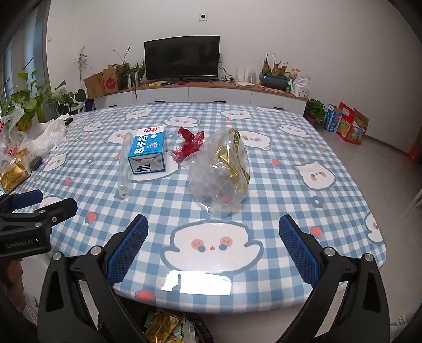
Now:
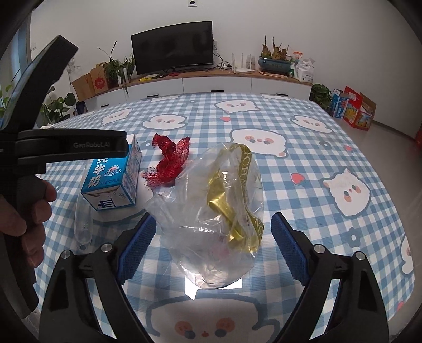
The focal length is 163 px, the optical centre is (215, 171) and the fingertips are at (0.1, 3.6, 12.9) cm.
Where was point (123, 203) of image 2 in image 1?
[157, 168]
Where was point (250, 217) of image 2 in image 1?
[241, 168]
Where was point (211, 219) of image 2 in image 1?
[219, 163]
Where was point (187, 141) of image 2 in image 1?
[202, 133]
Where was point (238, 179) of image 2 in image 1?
[233, 147]
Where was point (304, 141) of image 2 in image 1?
[285, 141]
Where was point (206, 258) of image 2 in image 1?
[215, 193]
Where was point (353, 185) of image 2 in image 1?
[320, 171]
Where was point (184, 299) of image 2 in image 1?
[199, 223]
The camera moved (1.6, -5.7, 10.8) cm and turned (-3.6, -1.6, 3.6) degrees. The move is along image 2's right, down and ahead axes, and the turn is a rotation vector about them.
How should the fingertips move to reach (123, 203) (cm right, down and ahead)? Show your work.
In image 1: (157, 168)
Lens distortion: too large to triangulate
Depth ≈ 17.6 cm
Right of the camera ≈ -11.4 cm
Down from the camera ≈ 3.9 cm
Offset = (right, down, depth) - fingertips = (-11.4, 3.9, 17.6) - (0.1, 3.6, 12.9) = (-11.5, 0.3, 4.7) cm
Between the fingers? no
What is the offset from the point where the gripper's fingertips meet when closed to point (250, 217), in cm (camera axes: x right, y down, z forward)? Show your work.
In image 1: (241, 168)
Lens distortion: small
Without the rotation = (241, 168) rotated by (3.6, 1.6, -3.6) degrees = (245, 156)
Parallax in y = 156 - 217 = -61 px
Pixels from centre = 156 - 171 = -15 px
Depth = (focal length * move down - pixels from centre * move ahead) / parallax = (163 * (-5.7) - (-15) * 10.8) / (-61) = (-929.1 - (-162)) / (-61) = -767.1 / (-61) = 12.6 cm
Right of the camera = (x - centre x) * depth / focal length = (250 - 215) * 12.6 / 163 = 2.7 cm
Down from the camera = (y - centre y) * depth / focal length = (217 - 171) * 12.6 / 163 = 3.6 cm
Offset = (right, down, depth) - fingertips = (2.7, 3.6, 12.6) - (0.1, 3.6, 12.9) = (2.6, 0.0, -0.3) cm
Between the fingers? maybe
